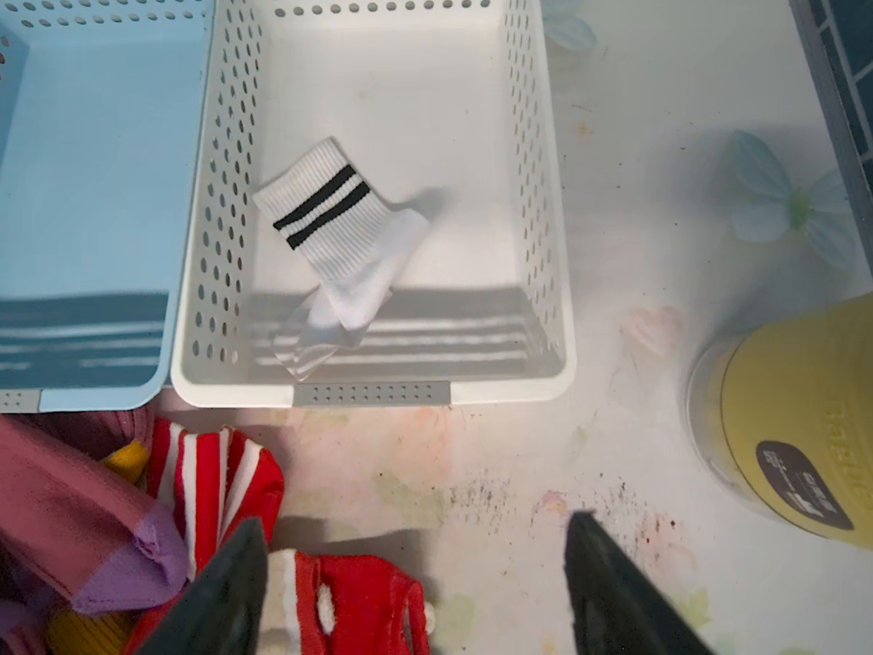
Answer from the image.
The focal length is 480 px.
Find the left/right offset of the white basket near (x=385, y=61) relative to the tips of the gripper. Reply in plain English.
Laterally, the white basket near (x=385, y=61) lies away from the gripper tips by 1.8 cm to the left.
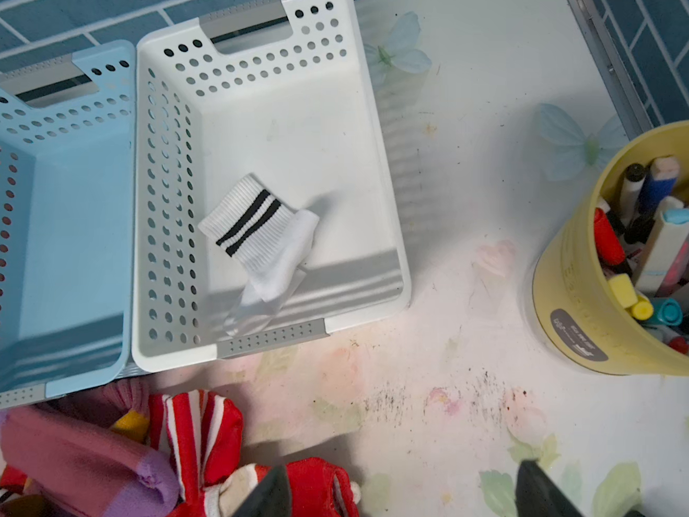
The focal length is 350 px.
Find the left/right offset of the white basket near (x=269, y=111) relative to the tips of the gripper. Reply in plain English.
Laterally, the white basket near (x=269, y=111) lies away from the gripper tips by 14.5 cm to the left.
